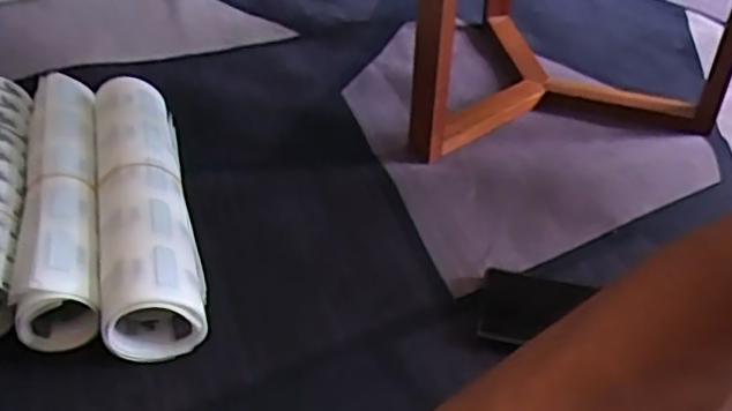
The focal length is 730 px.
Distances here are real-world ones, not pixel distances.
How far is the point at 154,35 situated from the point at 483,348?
800mm

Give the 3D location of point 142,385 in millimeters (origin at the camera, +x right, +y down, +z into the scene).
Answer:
(-169, 136, 552)

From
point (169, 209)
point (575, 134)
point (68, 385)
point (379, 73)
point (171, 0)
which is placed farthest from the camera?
point (171, 0)

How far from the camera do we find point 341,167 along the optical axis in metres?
0.77

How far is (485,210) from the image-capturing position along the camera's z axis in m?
0.70

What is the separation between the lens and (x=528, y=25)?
1.04 meters

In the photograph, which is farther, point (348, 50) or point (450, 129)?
point (348, 50)

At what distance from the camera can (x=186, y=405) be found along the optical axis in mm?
529

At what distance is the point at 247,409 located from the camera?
52.7cm

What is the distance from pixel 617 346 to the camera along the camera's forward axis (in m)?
0.31

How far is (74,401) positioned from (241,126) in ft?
1.33

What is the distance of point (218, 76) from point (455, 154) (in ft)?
1.23

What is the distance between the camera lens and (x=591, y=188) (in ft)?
2.36

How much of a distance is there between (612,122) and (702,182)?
0.15 meters

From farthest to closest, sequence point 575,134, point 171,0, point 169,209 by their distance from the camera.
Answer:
point 171,0
point 575,134
point 169,209

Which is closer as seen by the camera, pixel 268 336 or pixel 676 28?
pixel 268 336

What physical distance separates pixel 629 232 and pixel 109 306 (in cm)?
45.6

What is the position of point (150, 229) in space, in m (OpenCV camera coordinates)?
(-0.179, 0.020, 0.606)

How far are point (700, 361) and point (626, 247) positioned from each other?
1.189ft

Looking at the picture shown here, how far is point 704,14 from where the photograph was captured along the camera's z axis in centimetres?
107.5

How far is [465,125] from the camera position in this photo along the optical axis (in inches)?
31.38

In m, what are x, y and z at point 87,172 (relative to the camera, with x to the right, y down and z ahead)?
(-0.269, -0.032, 0.702)

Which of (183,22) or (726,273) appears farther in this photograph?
(183,22)
